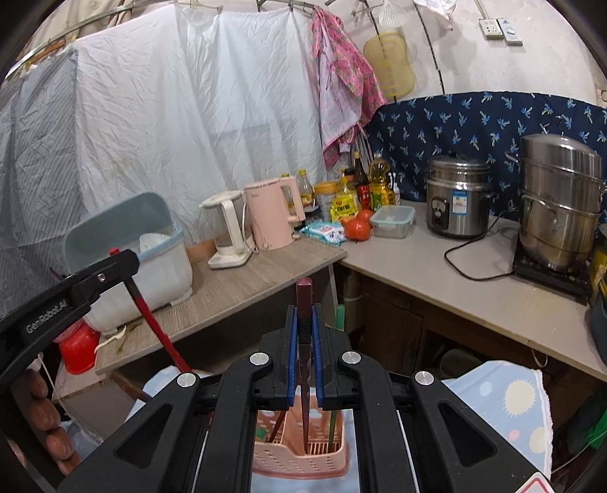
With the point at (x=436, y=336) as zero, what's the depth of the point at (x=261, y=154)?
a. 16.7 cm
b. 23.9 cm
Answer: a.
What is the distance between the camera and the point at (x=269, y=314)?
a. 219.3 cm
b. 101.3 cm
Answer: b.
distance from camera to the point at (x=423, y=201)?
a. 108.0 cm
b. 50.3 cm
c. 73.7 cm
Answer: a.
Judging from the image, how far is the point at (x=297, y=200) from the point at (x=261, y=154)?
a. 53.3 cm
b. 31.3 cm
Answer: b.
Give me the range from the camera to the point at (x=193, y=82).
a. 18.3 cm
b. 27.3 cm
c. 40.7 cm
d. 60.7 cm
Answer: d.
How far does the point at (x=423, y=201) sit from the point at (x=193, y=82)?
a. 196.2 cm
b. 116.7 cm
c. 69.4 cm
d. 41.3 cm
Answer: b.
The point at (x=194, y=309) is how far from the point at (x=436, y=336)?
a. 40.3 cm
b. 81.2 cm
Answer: b.
